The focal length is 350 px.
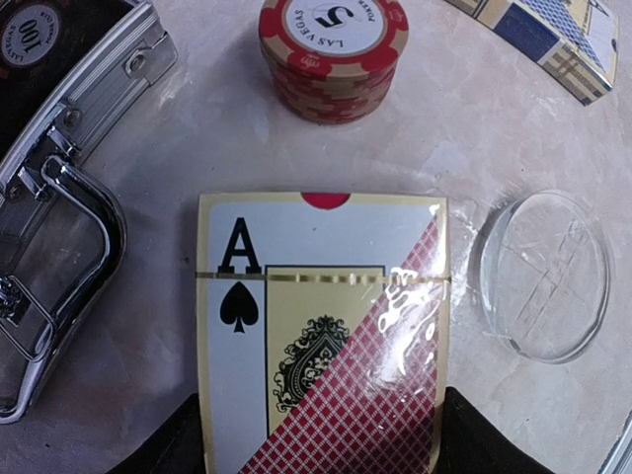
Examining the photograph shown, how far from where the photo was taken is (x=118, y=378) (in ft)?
0.32

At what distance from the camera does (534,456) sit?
0.10 meters

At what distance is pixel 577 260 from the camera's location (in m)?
0.11

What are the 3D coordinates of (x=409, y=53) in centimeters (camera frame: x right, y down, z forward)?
(3.5, -6.9, 11.6)

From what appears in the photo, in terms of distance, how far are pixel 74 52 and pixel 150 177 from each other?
0.159 ft

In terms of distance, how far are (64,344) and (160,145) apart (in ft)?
0.24

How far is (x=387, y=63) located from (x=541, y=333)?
10.4cm

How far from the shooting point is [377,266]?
3.27 inches

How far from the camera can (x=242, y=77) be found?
0.11 metres

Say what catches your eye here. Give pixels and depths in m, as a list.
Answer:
- red deck [542,276]: 0.107 m
- red-backed card deck [321,326]: 0.081 m

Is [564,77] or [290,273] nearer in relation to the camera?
[290,273]

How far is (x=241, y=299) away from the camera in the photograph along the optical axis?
0.08 m

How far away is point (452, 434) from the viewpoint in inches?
2.90

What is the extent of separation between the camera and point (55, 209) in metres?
0.10

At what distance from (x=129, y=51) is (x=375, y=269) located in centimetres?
9.7

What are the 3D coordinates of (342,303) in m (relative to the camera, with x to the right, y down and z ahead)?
(0.006, 0.016, 0.082)

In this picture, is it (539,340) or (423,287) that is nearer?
(423,287)
